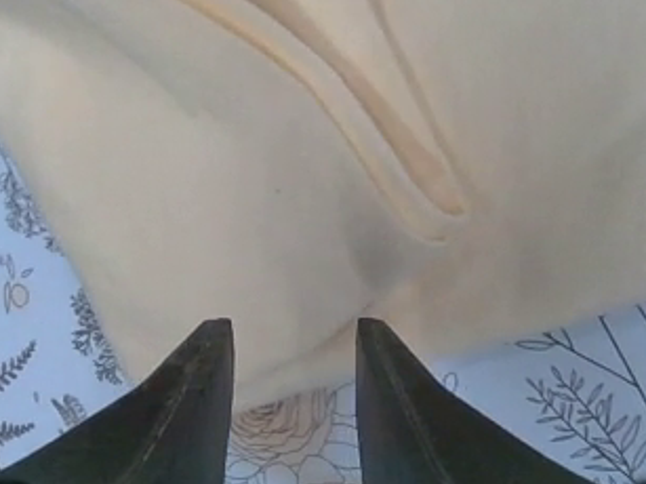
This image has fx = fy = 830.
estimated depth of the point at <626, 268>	0.190m
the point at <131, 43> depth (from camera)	0.200m
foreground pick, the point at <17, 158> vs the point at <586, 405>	the point at <586, 405>
